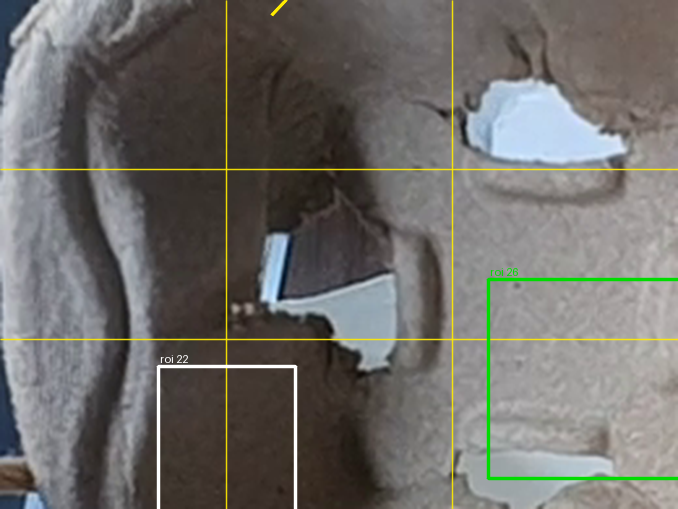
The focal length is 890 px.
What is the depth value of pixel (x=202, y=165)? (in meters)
I'd say 0.095 m.
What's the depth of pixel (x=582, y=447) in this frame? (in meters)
Its depth is about 0.107 m.
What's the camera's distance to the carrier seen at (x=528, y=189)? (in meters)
Close to 0.101 m.
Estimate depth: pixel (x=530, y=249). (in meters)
Looks like 0.103 m.
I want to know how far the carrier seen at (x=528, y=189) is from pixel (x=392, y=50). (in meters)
Straight line: 0.023 m.
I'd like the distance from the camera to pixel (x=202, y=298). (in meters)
Roughly 0.098 m from the viewpoint.
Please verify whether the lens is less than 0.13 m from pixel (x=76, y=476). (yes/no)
yes
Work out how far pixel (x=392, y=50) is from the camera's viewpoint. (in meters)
Its depth is about 0.094 m.
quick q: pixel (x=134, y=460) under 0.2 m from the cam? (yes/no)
yes
